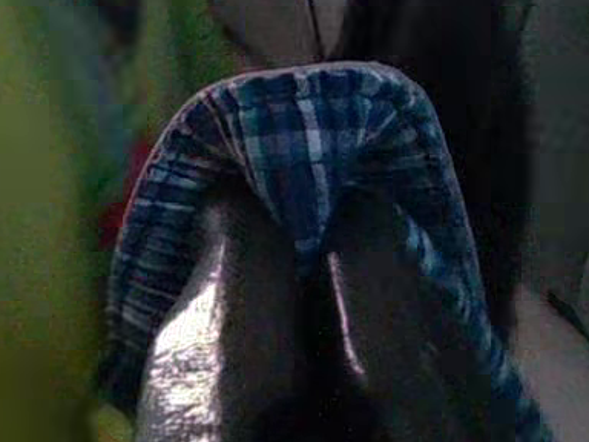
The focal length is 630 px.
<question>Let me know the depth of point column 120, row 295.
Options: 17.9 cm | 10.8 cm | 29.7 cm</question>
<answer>10.8 cm</answer>
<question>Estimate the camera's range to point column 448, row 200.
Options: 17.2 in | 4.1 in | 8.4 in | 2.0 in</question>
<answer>4.1 in</answer>
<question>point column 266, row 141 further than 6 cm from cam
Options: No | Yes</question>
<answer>Yes</answer>
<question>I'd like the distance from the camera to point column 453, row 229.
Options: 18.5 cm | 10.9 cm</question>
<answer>10.9 cm</answer>
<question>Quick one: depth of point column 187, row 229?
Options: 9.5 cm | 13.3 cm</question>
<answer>9.5 cm</answer>
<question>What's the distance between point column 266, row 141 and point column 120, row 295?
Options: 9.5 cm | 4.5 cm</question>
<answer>4.5 cm</answer>
